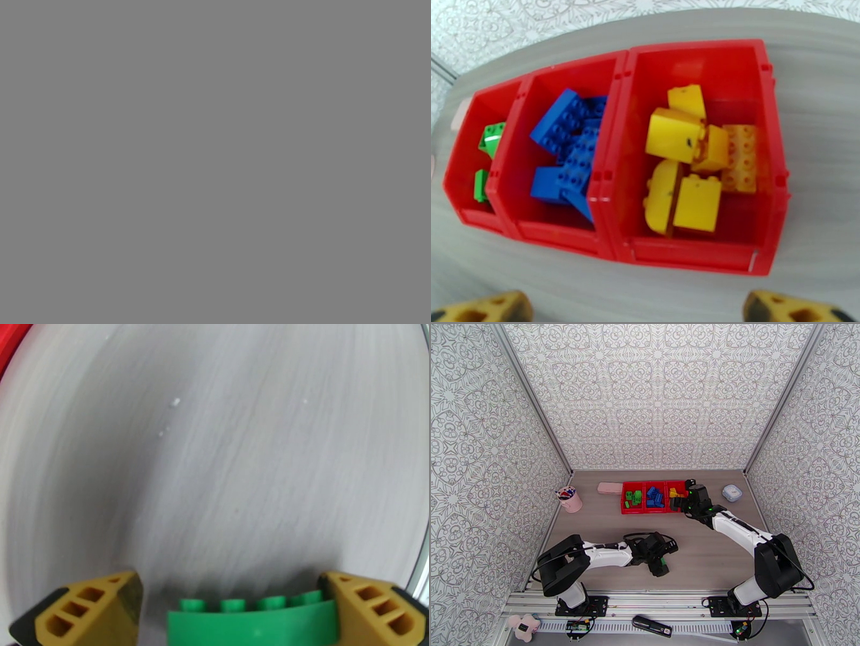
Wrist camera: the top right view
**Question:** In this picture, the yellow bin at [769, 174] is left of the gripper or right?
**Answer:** Right.

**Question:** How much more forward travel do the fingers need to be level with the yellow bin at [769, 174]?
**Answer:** 3.1in.

